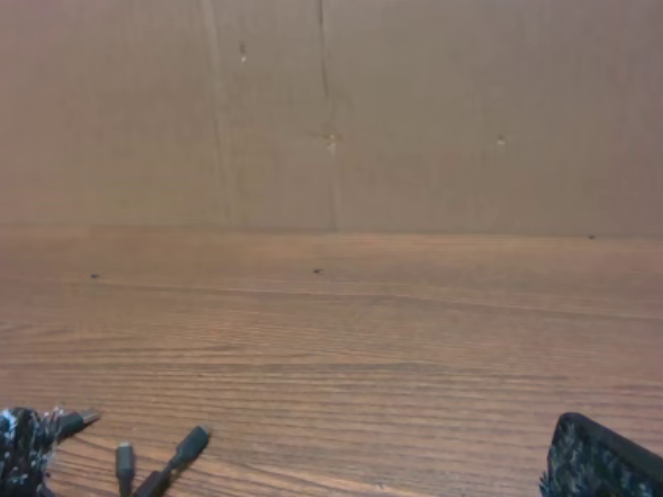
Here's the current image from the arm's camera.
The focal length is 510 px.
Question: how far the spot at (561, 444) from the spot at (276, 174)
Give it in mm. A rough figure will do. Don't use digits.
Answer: five hundred eighty-one millimetres

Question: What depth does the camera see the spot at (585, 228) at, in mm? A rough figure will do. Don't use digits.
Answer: five hundred eighty-four millimetres

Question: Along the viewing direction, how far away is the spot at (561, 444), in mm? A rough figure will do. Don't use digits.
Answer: ninety-five millimetres

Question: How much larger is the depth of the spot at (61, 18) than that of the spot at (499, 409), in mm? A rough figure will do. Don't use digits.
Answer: two hundred seventy-eight millimetres

